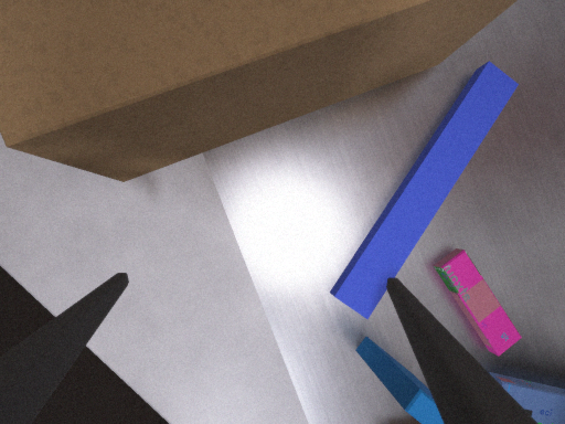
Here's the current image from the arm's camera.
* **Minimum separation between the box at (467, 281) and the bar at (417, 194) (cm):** 2.0
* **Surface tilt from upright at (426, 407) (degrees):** 90
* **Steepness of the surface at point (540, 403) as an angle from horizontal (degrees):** 0
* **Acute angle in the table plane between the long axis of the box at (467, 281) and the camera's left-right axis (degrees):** 56
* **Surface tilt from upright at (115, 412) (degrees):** 0
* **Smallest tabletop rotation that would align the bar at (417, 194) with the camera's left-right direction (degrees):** 55
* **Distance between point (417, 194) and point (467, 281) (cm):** 5.7
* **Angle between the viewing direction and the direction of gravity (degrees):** 6
